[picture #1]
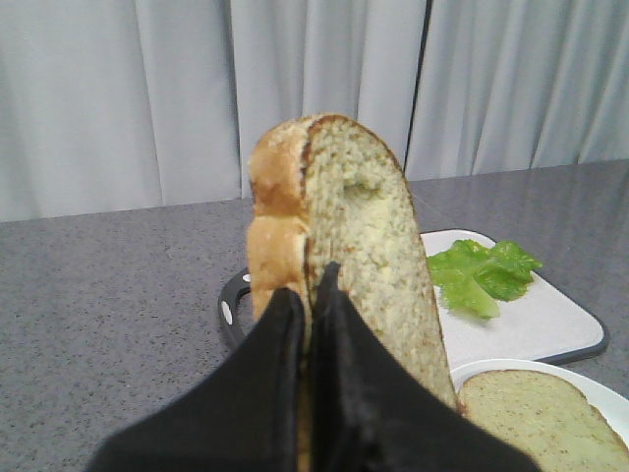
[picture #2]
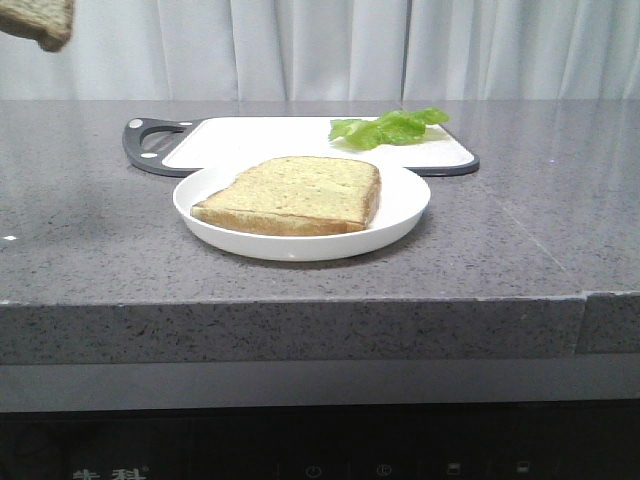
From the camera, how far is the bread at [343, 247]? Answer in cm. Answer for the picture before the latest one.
14.9 centimeters
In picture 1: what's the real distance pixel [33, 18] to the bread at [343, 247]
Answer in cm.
59.4 centimeters
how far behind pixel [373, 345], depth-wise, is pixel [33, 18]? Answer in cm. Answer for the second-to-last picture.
47.9 centimeters
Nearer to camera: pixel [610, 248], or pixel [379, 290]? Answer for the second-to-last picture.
pixel [379, 290]
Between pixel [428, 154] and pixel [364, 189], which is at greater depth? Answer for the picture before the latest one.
pixel [428, 154]
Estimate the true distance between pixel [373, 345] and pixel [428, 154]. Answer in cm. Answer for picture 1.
77.0 centimeters
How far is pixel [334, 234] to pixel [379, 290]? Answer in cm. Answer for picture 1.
3.1 centimeters
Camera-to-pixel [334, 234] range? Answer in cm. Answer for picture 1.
14.3 centimeters
